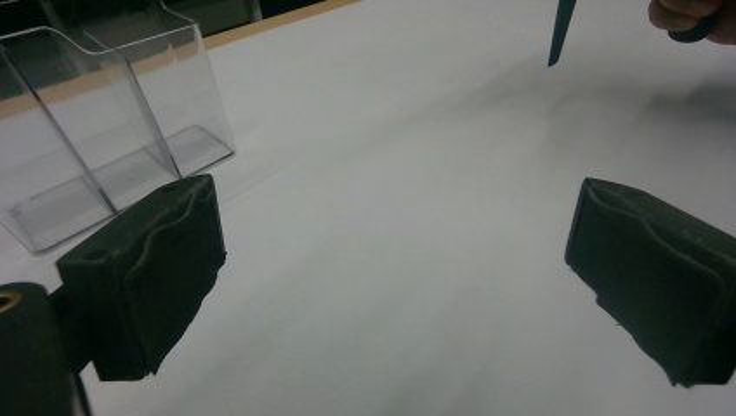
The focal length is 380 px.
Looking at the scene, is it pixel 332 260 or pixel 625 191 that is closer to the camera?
pixel 625 191

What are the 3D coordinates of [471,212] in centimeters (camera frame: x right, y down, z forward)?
(5.9, 0.2, 21.6)

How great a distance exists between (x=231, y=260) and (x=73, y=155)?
0.093m

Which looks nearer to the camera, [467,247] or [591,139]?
[467,247]

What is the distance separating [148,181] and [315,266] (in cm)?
11.9

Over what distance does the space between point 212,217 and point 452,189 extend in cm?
17.0

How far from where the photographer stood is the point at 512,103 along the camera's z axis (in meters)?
0.309

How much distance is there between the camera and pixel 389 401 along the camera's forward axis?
142 mm

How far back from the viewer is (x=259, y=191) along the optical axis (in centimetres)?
23.4

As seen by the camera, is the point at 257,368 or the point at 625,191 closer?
the point at 625,191

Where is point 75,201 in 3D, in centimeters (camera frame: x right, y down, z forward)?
(-15.6, -0.3, 19.9)

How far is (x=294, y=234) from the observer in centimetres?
20.6

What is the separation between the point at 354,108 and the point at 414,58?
0.117 m

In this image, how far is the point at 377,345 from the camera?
0.158m

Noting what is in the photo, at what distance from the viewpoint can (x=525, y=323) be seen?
16.4 centimetres

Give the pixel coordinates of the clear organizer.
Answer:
(94,130)

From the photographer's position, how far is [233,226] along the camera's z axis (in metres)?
0.212

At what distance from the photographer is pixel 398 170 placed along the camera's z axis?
0.246 metres
